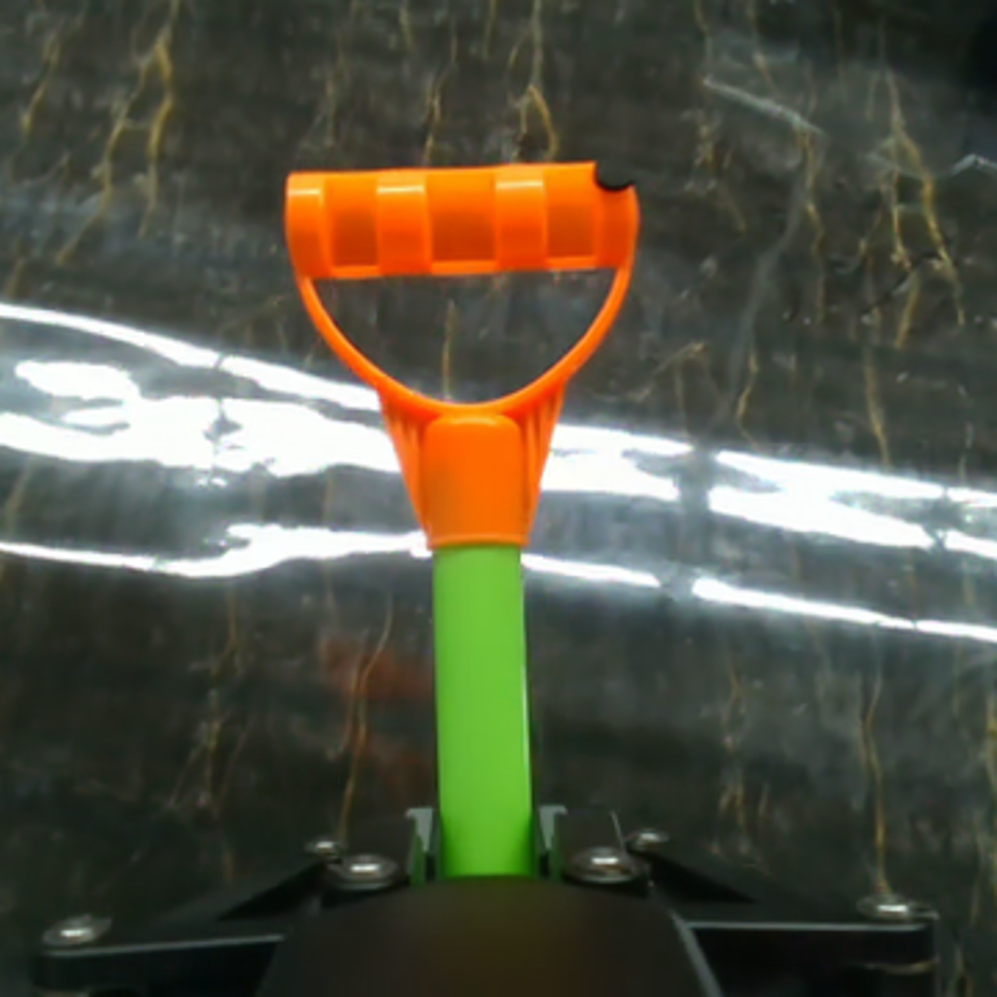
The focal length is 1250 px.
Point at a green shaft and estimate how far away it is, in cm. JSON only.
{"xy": [472, 599], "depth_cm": 17.2}
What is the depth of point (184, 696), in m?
0.35
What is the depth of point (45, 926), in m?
0.32
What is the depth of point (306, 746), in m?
0.34
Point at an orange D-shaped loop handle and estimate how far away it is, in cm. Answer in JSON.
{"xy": [488, 220], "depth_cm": 18.7}
